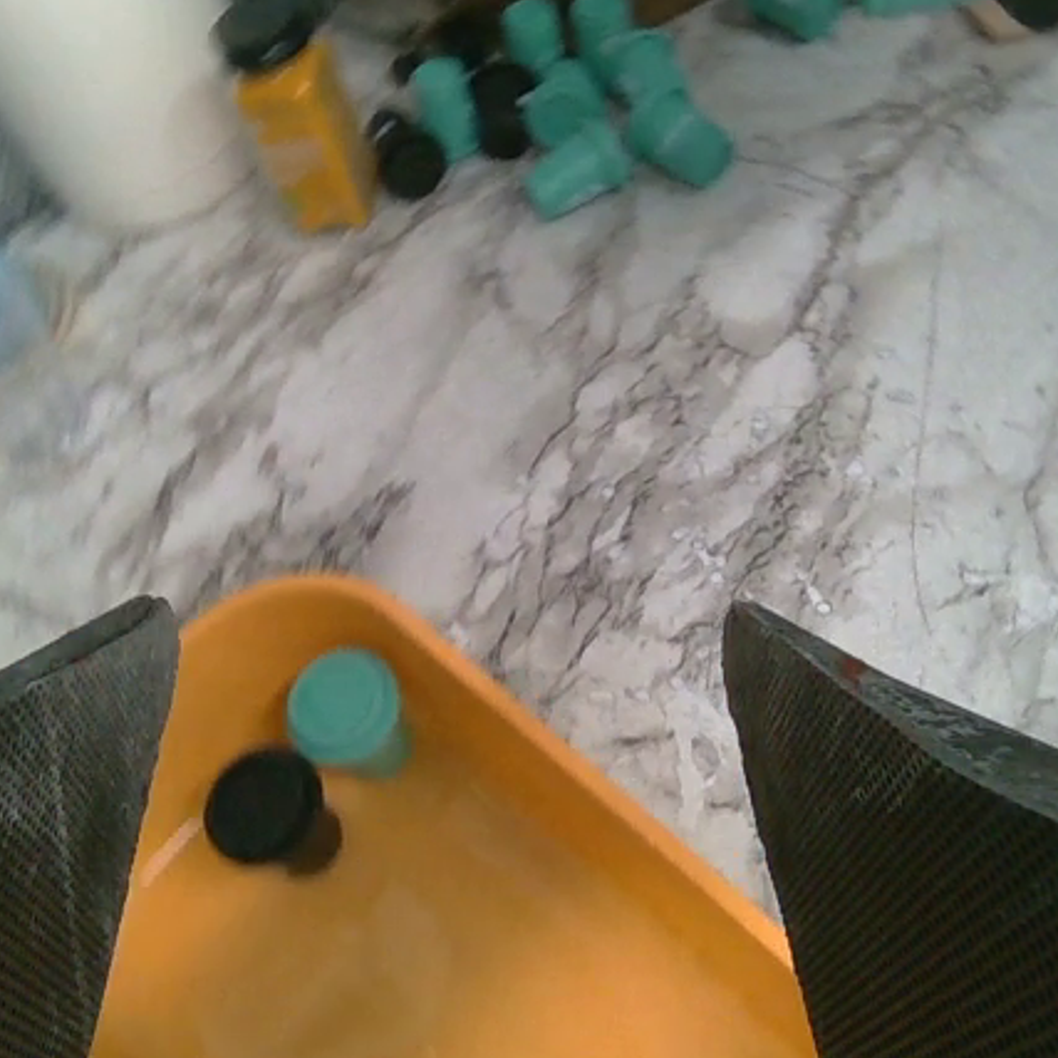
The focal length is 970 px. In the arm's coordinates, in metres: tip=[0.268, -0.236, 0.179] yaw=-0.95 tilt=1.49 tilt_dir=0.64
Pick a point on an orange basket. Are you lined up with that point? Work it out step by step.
Orange basket: at (618, 910)
Where the gripper would land if lowered straight down: (562, 889)
Error right in the image ≈ 0.016 m
Error up in the image ≈ -0.007 m
Image right, in the arm's axes = (cos(yaw), sin(yaw)) = (cos(-0.95), sin(-0.95)) = (0.582, -0.813)
Image up, in the arm's axes = (-sin(yaw), cos(yaw)) = (0.813, 0.582)
Move = error right × image right + error up × image up = 0.016 × (0.582, -0.813) + (-0.007) × (0.813, 0.582) = (0.004, -0.017) m
Target = tip + move = (0.268, -0.236) + (0.004, -0.017) = (0.272, -0.253) m
Length of the move = √(0.004² + (-0.017)²) = 0.017 m
Lined up (within 0.02 m)? 0.017 < 0.02, so yes
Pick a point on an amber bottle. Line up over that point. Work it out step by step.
Amber bottle: at (303, 130)
Where the gripper would land if lowered straight down: (562, 889)
Error right in the image ≈ -0.089 m
Error up in the image ≈ 0.318 m
Image right, in the arm's axes = (cos(yaw), sin(yaw)) = (cos(-0.95), sin(-0.95)) = (0.582, -0.813)
Image up, in the arm's axes = (-sin(yaw), cos(yaw)) = (0.813, 0.582)
Move = error right × image right + error up × image up = -0.089 × (0.582, -0.813) + 0.318 × (0.813, 0.582) = (0.207, 0.257) m
Target = tip + move = (0.268, -0.236) + (0.207, 0.257) = (0.475, 0.021) m
Length of the move = √(0.207² + 0.257²) = 0.330 m
Lined up before the move (within 0.02 m)? 0.330 ≥ 0.02, so no
